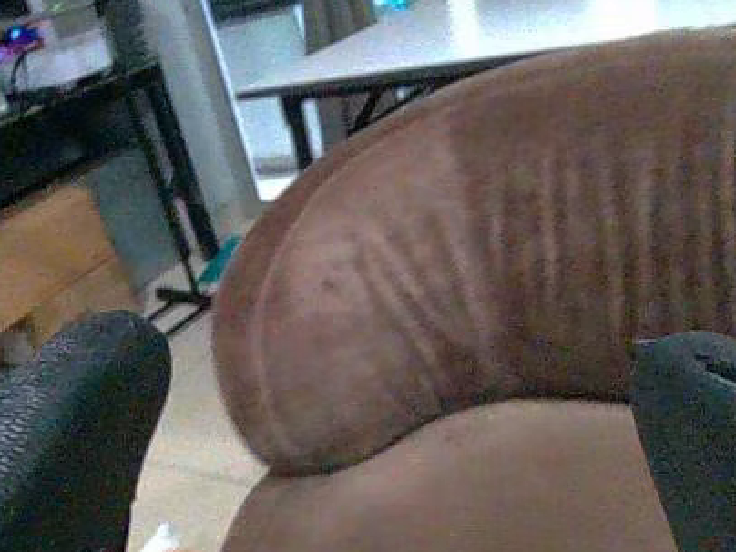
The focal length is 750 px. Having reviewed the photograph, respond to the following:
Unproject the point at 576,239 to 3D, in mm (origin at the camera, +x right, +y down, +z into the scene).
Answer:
(220, -38, 798)

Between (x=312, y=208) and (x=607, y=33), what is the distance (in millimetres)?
438

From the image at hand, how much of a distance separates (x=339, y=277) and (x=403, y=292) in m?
0.08

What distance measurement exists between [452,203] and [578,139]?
0.486 feet

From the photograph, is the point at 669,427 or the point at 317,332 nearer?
the point at 669,427

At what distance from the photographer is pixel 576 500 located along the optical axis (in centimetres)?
68.1

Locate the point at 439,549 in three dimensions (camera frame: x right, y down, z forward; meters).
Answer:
(0.064, 0.242, 0.653)

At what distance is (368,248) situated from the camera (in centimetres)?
82.1

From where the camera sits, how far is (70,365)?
7.7 cm

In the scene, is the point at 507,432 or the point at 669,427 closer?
the point at 669,427

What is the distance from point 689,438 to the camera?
87 millimetres

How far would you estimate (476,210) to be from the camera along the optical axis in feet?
2.74

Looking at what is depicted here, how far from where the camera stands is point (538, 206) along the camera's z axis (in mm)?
813

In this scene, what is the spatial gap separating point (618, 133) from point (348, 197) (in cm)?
29.0

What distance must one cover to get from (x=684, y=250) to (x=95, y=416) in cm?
75.6

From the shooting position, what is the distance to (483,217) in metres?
0.83

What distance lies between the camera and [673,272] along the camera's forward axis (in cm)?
75.6

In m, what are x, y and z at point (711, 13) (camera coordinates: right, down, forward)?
(0.412, -0.315, 0.917)

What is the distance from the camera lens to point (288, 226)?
0.82 meters

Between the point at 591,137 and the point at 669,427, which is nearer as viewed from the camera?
the point at 669,427

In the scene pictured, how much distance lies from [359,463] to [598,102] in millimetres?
466
